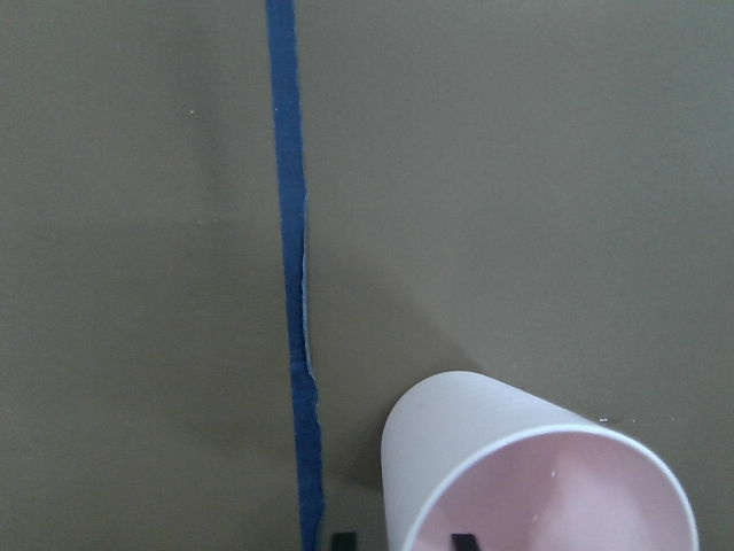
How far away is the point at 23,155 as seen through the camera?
0.585 feet

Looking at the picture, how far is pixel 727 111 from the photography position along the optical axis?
211 millimetres

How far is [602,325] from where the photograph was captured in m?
0.214

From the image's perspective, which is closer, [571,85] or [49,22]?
[49,22]

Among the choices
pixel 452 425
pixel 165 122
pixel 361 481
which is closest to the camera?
pixel 452 425

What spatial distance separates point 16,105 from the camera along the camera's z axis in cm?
17.6

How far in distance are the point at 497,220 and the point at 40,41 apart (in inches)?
6.67

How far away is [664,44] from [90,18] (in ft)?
0.684

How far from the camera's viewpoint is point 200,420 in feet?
0.642

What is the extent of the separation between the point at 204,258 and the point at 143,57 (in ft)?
0.231

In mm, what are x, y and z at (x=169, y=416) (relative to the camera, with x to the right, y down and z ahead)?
(-72, 50, 194)

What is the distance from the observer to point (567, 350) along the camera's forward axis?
21.3 centimetres

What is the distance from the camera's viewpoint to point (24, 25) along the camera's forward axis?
0.174 metres

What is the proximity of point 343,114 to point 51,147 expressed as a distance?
0.327 ft

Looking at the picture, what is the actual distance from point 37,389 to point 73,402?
0.013 metres

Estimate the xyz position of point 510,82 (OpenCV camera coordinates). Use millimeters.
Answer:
(53, -73, 198)

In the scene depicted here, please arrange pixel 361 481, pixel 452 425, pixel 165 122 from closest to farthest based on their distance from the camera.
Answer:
pixel 452 425, pixel 165 122, pixel 361 481

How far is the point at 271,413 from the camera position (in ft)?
0.653

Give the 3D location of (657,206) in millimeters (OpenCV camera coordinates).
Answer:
(115, -29, 211)

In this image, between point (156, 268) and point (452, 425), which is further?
point (156, 268)

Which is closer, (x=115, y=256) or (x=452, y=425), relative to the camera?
(x=452, y=425)

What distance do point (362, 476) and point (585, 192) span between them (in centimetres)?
14.0

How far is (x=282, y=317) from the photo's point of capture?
0.196m
